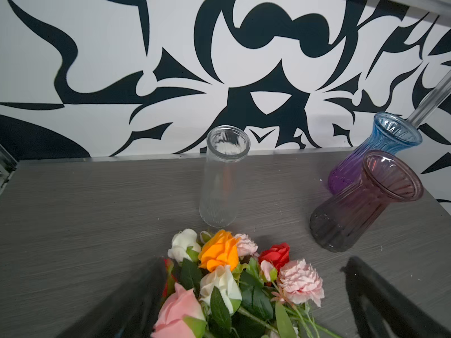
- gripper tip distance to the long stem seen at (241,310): 0.239 m
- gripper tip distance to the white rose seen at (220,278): 0.205 m
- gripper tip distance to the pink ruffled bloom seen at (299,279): 0.249 m
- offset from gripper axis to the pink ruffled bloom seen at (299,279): 0.075 m to the right / 0.201 m down
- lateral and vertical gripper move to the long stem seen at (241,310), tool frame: 0.016 m to the left / 0.219 m down
